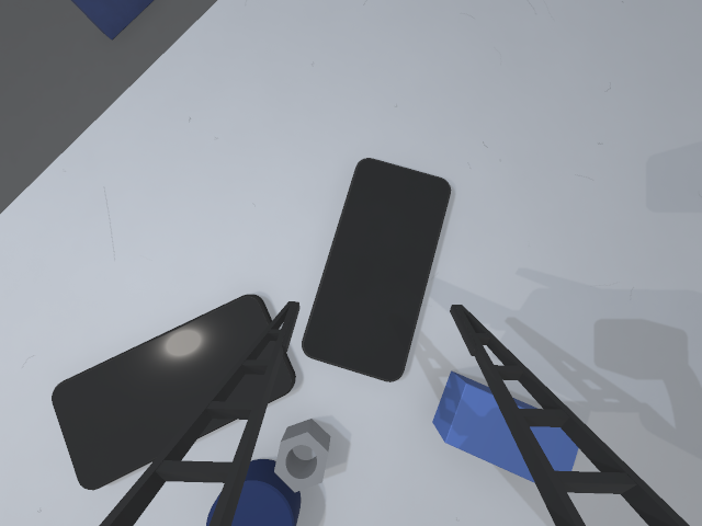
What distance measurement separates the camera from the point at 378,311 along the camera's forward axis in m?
0.175

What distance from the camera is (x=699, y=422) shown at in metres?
0.174

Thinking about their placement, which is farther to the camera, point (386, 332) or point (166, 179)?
point (166, 179)

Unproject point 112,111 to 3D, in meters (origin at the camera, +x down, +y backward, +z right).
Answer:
(-0.127, -0.200, -0.199)

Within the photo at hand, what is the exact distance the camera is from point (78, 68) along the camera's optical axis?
3.055 ft

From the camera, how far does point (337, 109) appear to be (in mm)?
201

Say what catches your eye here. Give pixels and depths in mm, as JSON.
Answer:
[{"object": "phone", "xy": [377, 270], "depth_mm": 178}, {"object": "cylinder", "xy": [264, 499], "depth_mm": 150}, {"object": "nut", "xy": [297, 467], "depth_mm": 164}, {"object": "block", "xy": [488, 432], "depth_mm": 151}]

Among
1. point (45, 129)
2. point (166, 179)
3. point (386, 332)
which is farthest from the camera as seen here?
point (45, 129)

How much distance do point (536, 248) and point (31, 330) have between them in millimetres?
392

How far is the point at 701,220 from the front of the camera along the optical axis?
190 millimetres

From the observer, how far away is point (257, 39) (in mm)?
207

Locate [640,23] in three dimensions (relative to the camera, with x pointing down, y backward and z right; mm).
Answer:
(-209, -209, 251)

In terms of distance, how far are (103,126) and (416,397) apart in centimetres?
33.0

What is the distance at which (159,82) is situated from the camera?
0.203m

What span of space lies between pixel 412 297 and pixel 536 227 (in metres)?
0.116

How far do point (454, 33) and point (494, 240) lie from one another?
0.184 metres

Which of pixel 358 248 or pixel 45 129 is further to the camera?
pixel 45 129

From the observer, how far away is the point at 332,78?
8.01 inches
